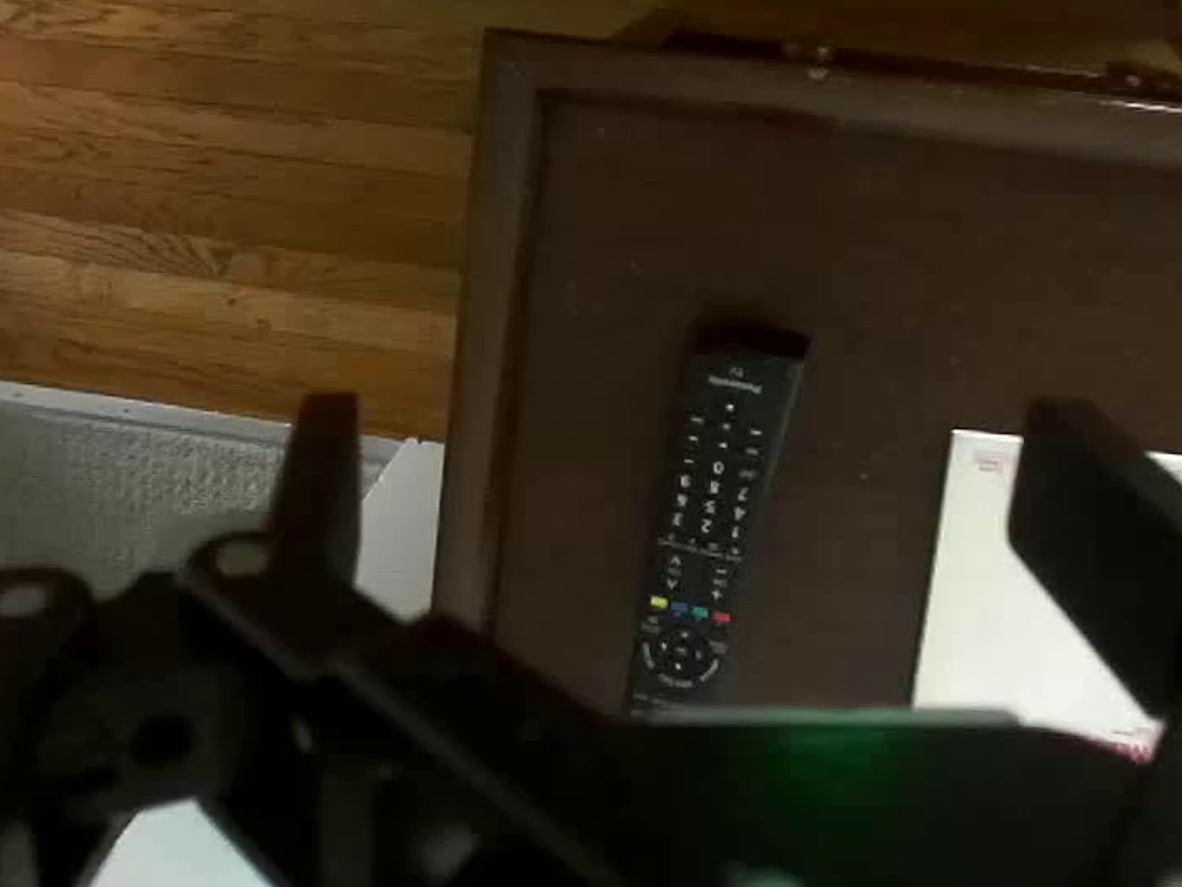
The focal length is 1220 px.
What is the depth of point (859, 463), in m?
0.636
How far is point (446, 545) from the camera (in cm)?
68.0
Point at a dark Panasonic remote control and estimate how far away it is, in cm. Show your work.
Pixel: (744, 368)
Edge pixels: (659, 512), (749, 533)
Span in pixels = sqrt((749 - 659)**2 + (533 - 512)**2) = 92 px
Physical span ~ 4.8 cm
Distance from the camera = focal length * physical span / span in pixels = 1220 * 4.8 / 92 = 63.7 cm
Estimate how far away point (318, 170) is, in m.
1.389
